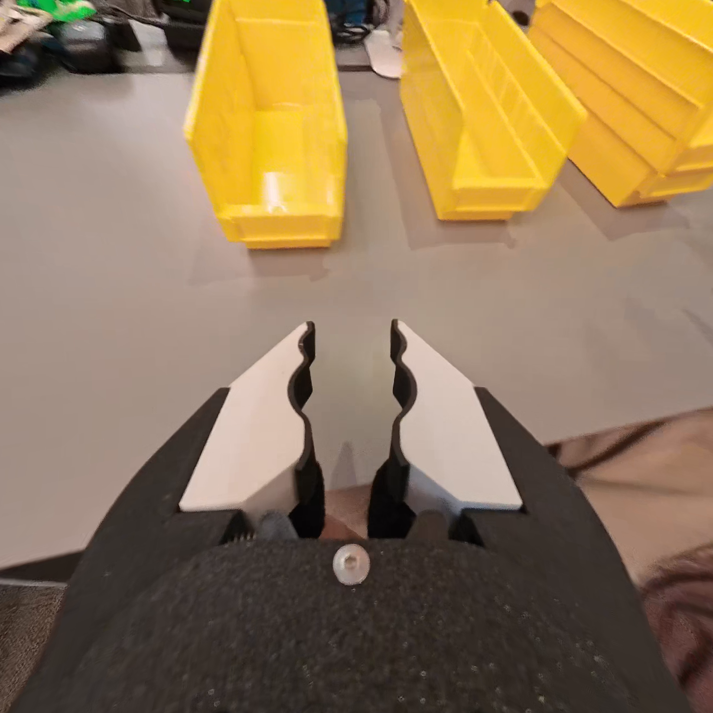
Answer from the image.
(1) depth check: the spot at pixel column 183, row 490 beyond the spot at pixel column 710, row 82? (Y/N)
Solution: N.
(2) Tell me the distance from the viewpoint to the spot at pixel column 683, row 107. (in centimeters) Say it as you would aloud.
Solution: Twenty-seven centimetres.
(3) How far is the spot at pixel column 488, row 506 from where the picture was taken (centimeters)? Say it as you would aloud.
Solution: Six centimetres.
(4) How much distance separates the camera from the spot at pixel column 365, row 7 (centimeters)? Say it as you would aloud.
Solution: Fifty centimetres.
(5) Distance from camera: which is greater, the spot at pixel column 15, row 334 or the spot at pixel column 591, row 77?
Solution: The spot at pixel column 591, row 77.
(6) Roughly how far is the spot at pixel column 365, row 7 from the spot at pixel column 15, row 334 in the actual scene (centimeters)? Say it as you would aloud.
Solution: Sixty-nine centimetres.
